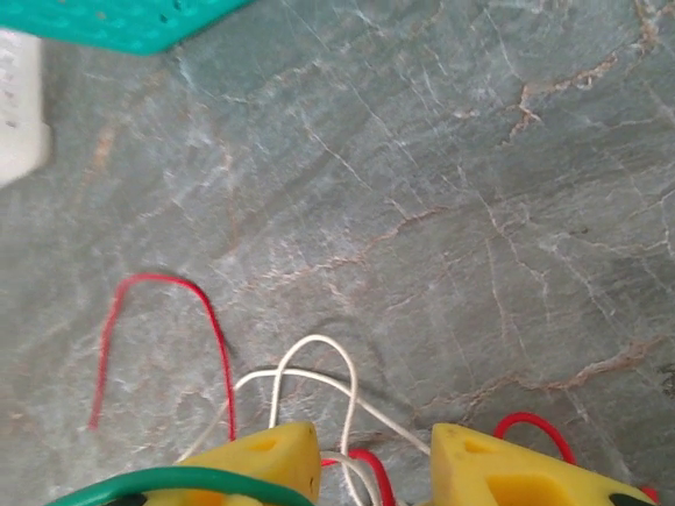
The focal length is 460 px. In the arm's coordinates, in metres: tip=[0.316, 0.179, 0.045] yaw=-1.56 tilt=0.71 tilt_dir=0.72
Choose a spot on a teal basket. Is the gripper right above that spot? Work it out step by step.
Teal basket: at (125, 26)
Going straight down, the gripper lands at: (442, 411)
Error right in the picture ≈ -0.108 m
Error up in the picture ≈ 0.128 m
Picture right, in the arm's axes = (cos(yaw), sin(yaw)) = (cos(-1.56), sin(-1.56)) = (0.011, -1.000)
Picture up, in the arm's axes = (-sin(yaw), cos(yaw)) = (1.000, 0.011)
Move = error right * picture right + error up * picture up = -0.108 * (0.011, -1.000) + 0.128 * (1.000, 0.011) = (0.127, 0.109) m
Goal = tip + move = (0.316, 0.179) + (0.127, 0.109) = (0.443, 0.288) m
Length of the move = sqrt(0.127^2 + 0.109^2) = 0.167 m
Lined up (within 0.02 m)? 0.167 >= 0.02, so no
